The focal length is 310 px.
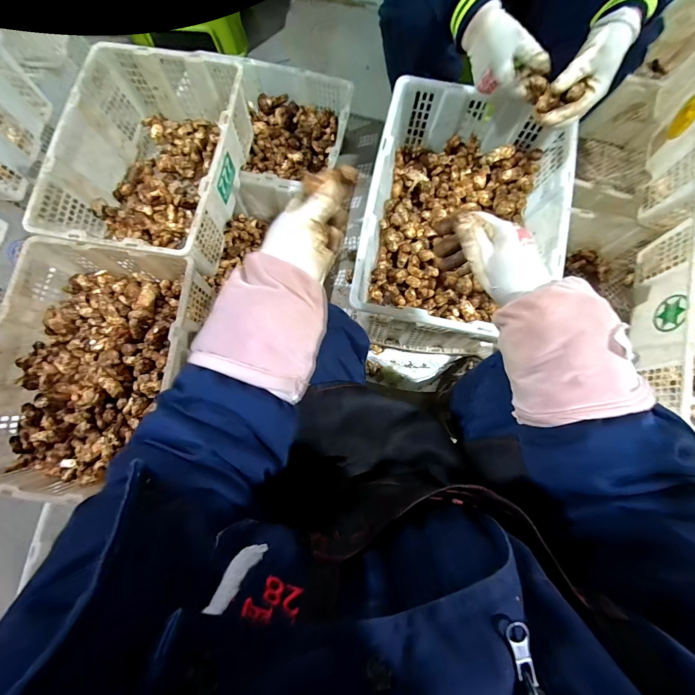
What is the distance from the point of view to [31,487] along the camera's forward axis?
0.57 meters

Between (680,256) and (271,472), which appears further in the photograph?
(680,256)

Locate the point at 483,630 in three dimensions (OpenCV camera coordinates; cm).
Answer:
(5.8, 12.1, 13.2)

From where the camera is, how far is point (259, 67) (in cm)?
89.2

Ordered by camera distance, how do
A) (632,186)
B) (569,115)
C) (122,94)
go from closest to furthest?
(569,115), (122,94), (632,186)

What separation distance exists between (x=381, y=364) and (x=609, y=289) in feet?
2.34

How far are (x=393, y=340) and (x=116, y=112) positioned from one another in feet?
2.98

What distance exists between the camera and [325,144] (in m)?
0.90

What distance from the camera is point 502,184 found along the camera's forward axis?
665 mm

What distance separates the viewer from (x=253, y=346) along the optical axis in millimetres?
287

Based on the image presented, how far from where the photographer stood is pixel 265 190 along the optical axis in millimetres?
843

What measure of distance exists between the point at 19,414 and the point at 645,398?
99.9 cm

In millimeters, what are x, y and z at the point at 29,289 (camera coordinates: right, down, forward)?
(-664, -121, 641)

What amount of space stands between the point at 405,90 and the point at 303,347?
1.978ft

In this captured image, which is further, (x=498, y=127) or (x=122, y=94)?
(x=122, y=94)

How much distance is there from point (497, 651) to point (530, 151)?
0.83m

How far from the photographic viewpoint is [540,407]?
0.31 m

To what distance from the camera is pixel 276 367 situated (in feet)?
0.98

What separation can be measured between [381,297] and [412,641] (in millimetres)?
599

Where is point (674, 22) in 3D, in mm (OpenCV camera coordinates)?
(1066, -1062, 1005)

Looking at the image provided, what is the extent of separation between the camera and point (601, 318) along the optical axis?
0.28 metres

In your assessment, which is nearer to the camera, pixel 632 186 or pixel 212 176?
pixel 212 176

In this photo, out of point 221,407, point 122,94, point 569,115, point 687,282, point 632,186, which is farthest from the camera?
point 632,186
